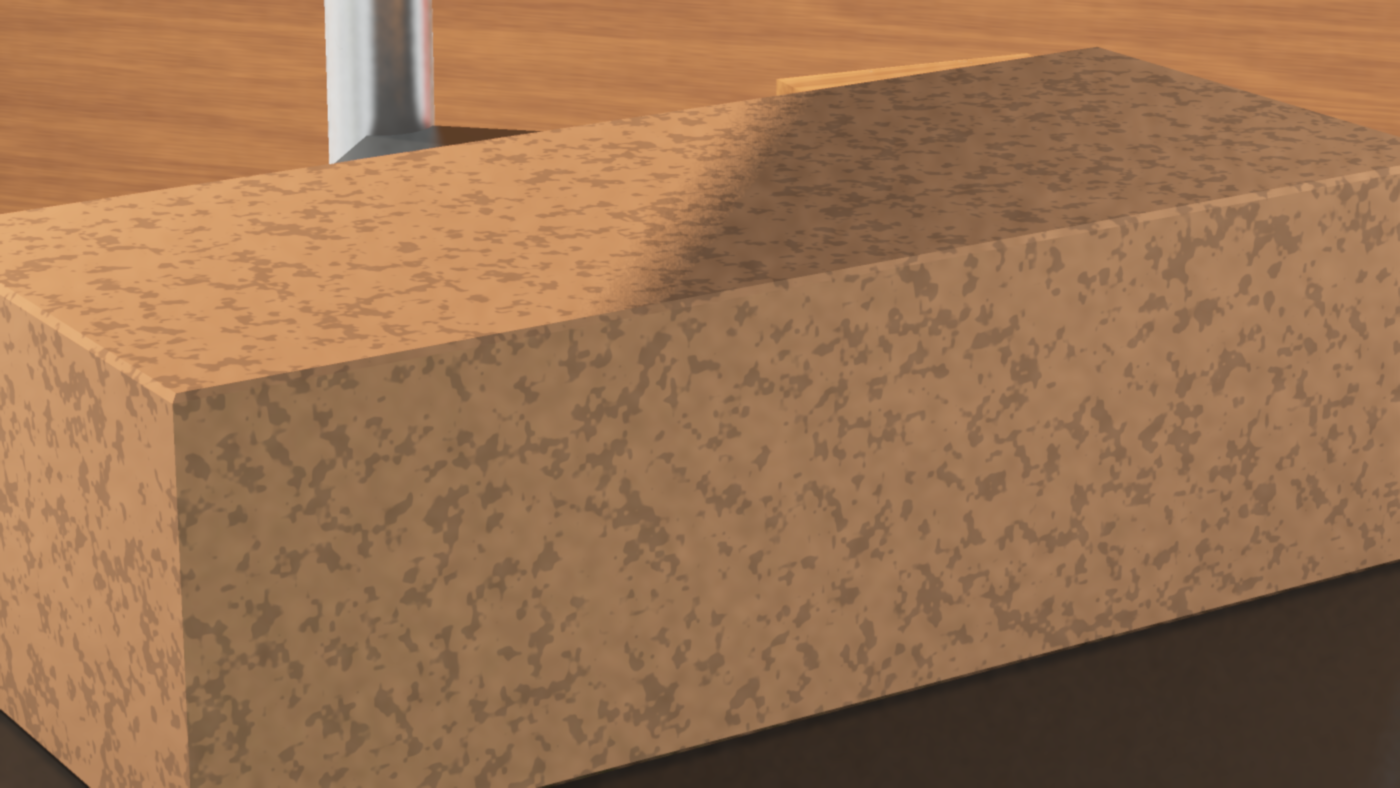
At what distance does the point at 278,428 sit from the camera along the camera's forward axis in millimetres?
370

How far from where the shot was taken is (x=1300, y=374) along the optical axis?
45.1cm

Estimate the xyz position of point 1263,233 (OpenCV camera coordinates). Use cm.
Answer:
(7.1, -2.0, 44.1)

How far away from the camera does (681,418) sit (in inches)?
15.70

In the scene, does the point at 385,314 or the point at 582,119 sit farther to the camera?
the point at 582,119

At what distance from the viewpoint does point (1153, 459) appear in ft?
1.447

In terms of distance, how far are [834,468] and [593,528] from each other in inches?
1.31

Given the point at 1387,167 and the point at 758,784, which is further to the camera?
the point at 1387,167

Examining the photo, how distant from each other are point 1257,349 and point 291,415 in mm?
137

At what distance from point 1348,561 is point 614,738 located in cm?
11.4

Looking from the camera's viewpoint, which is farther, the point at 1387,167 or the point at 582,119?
the point at 582,119

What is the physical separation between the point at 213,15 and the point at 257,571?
11.424ft

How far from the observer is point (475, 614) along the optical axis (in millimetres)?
390

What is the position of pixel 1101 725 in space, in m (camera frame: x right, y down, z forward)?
(0.048, 0.040, 0.421)

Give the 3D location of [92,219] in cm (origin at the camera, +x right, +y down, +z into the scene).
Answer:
(-7.4, -2.1, 42.5)

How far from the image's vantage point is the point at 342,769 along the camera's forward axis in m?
0.386

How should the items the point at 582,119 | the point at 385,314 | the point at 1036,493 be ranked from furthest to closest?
the point at 582,119 > the point at 1036,493 > the point at 385,314

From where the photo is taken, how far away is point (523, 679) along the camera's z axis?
396mm

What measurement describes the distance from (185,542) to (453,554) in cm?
3.3

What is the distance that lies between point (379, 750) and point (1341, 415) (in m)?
0.143

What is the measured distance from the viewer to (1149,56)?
350.1 centimetres

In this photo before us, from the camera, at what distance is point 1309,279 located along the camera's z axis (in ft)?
1.469

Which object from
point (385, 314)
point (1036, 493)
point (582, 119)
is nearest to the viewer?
point (385, 314)
